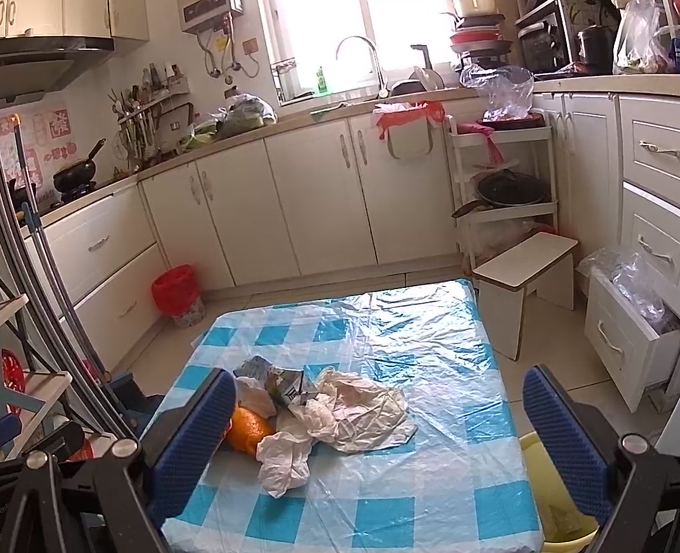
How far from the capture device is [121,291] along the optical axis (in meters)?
1.441

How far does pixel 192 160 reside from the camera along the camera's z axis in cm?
153.1

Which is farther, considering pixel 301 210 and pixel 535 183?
pixel 301 210

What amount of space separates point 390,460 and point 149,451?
1.058 ft

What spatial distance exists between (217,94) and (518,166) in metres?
1.703

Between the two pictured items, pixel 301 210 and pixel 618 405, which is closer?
pixel 618 405

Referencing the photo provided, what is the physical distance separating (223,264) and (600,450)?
1.816 meters

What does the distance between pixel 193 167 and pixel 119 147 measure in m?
0.904

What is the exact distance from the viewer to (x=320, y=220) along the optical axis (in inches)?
61.96

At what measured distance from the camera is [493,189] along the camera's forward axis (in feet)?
4.030

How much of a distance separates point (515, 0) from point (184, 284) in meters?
2.228

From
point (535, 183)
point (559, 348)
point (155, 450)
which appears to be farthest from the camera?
point (535, 183)

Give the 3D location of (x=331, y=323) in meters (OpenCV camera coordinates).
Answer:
(-0.015, 0.081, 0.614)

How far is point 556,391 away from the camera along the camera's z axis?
0.086 m

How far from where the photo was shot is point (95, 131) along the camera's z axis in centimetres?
179.6

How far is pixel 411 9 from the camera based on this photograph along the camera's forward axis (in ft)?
5.054

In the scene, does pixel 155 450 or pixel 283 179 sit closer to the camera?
pixel 155 450

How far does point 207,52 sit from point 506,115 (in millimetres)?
1724

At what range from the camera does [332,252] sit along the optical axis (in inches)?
64.38

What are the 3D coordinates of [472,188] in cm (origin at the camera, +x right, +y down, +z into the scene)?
(48.6, -33.0, 124.6)

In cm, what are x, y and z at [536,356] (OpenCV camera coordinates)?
(58.5, 24.5, 95.0)

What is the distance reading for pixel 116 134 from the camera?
6.209 feet

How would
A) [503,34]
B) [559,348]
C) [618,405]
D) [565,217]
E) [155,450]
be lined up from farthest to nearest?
1. [503,34]
2. [565,217]
3. [559,348]
4. [618,405]
5. [155,450]
